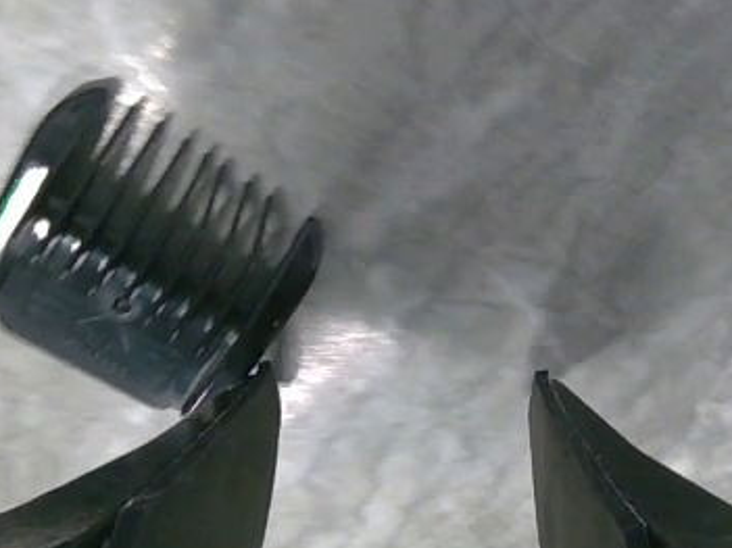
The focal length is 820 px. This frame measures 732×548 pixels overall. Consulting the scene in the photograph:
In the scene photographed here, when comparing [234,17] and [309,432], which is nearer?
[234,17]

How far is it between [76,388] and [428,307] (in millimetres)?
69

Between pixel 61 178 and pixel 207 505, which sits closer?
pixel 207 505

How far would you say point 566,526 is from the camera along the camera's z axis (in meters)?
0.103

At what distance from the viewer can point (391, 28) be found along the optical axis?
0.127 metres

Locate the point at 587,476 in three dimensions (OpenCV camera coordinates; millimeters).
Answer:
(26, 23, 93)

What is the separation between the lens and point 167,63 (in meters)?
0.131

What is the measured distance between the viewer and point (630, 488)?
88mm

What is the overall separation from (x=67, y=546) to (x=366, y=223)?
0.081 m

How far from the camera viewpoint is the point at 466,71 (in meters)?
0.129

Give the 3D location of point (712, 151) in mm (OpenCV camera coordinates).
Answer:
(58, -20, 133)

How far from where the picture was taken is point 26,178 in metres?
0.139

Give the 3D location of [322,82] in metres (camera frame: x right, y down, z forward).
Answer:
(-0.007, -0.030, 0.131)

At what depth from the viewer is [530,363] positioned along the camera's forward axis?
153mm

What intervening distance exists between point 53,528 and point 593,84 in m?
0.099

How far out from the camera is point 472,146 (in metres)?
0.135

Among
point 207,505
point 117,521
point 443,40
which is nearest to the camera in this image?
point 117,521

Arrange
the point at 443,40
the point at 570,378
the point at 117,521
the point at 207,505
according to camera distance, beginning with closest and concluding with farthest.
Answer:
the point at 117,521 < the point at 207,505 < the point at 443,40 < the point at 570,378

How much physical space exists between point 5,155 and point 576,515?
106mm

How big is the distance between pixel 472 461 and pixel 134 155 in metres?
0.086

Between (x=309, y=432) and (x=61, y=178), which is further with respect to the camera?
(x=309, y=432)

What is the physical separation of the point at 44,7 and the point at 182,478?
0.077 metres

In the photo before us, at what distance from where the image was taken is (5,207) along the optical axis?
0.142 m
